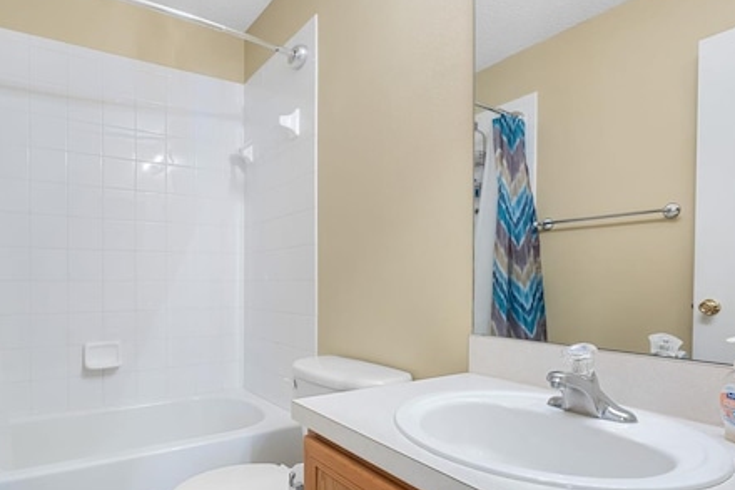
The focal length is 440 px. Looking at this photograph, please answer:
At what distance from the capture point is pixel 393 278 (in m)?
1.49

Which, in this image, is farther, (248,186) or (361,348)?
(248,186)

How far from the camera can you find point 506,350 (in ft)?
3.71

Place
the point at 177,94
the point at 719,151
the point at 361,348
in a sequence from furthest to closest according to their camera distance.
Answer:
the point at 177,94
the point at 361,348
the point at 719,151

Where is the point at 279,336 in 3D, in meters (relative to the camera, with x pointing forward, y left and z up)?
(2.10, 0.44, -0.45)

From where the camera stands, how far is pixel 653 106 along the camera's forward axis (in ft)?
3.16

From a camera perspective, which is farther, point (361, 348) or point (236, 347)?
point (236, 347)

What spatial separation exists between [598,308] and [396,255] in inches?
24.8

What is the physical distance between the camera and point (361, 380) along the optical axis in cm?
131

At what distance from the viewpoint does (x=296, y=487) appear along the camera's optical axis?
40.3 inches

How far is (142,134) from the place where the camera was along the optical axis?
7.16 feet

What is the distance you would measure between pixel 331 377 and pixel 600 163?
91 cm

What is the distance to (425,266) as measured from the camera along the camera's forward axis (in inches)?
54.5

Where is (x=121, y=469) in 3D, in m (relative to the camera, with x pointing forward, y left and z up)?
(1.39, 0.87, -0.79)

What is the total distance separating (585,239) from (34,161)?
220 centimetres

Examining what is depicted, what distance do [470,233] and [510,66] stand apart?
0.43m

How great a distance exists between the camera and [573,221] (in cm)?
108

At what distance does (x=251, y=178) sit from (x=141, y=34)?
2.95 feet

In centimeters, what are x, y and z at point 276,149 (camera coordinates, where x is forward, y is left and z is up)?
(219, 47, 47)

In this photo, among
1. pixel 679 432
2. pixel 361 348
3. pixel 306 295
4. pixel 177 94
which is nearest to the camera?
pixel 679 432

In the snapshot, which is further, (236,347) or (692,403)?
(236,347)

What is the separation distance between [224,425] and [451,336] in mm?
1516

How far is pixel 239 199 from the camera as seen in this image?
249 cm
